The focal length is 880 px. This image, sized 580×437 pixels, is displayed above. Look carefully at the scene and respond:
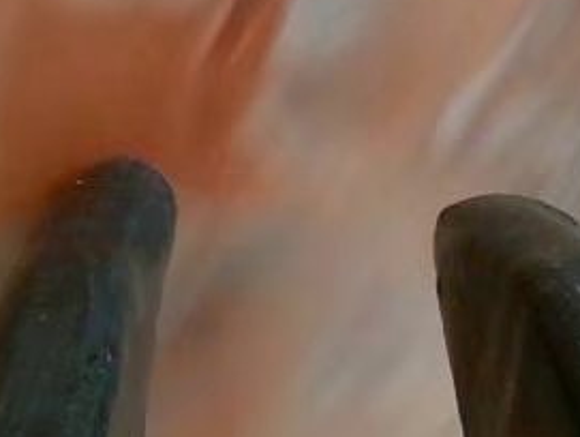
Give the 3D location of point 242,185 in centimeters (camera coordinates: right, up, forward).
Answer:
(-0.7, 0.5, 13.1)

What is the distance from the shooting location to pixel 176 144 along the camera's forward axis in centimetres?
11.9

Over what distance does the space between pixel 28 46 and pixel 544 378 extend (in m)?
0.064

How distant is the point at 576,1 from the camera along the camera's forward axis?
0.174 meters

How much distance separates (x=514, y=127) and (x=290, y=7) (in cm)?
7.5

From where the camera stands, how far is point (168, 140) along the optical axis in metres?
0.118

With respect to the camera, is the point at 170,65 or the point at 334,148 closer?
the point at 170,65

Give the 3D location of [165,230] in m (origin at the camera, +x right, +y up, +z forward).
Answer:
(-0.014, -0.001, 0.095)

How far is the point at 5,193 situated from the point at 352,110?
6.1 cm

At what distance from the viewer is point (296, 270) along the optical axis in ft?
0.485

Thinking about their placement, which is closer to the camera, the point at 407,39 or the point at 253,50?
the point at 253,50

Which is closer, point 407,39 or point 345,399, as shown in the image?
point 407,39

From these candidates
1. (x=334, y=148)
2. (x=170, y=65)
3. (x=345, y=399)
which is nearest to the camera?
(x=170, y=65)

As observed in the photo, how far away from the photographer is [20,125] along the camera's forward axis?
3.89 inches

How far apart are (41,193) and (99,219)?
0.024 m

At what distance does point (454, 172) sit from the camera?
17.2 cm

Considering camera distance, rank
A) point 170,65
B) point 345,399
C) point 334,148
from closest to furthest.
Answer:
point 170,65
point 334,148
point 345,399

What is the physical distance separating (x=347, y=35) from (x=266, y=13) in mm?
18

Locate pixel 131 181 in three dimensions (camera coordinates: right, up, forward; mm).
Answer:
(-18, 4, 99)

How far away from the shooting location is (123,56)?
10.6 cm

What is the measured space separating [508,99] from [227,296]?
7.3 centimetres

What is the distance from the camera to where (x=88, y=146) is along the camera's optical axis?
0.107 metres

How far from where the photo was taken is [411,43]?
14.5 cm
